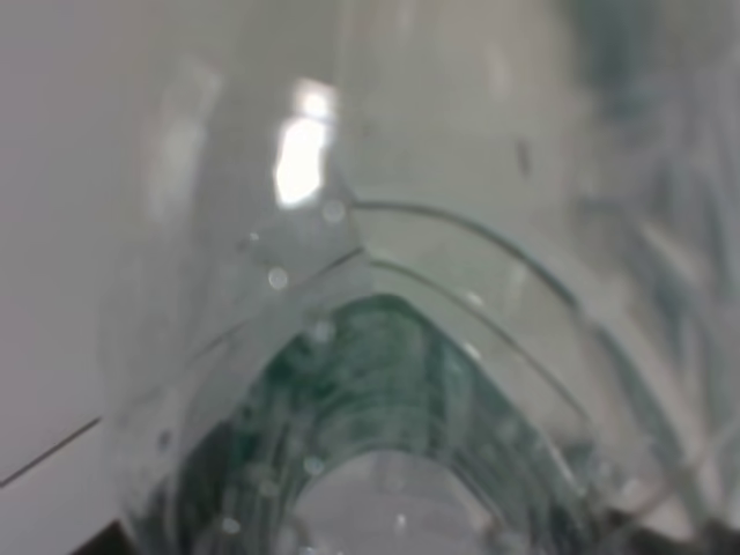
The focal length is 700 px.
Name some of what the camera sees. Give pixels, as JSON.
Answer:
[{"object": "clear bottle", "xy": [382, 382]}]

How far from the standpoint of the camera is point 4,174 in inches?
14.54

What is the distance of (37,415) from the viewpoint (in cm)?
37.7
